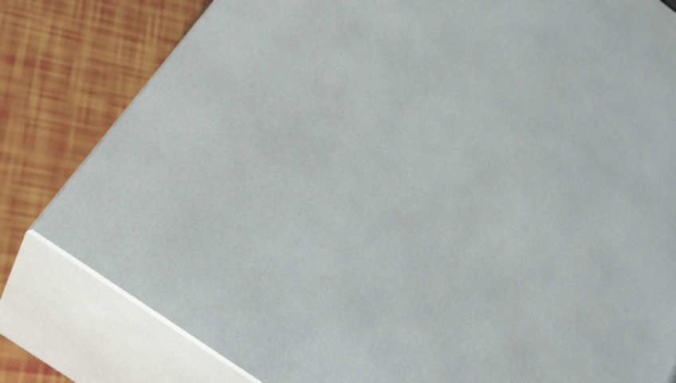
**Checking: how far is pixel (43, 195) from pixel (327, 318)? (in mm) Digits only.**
115

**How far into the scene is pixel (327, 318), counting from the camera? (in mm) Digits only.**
229

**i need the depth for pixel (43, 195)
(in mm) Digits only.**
294

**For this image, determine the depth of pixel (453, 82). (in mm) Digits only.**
277

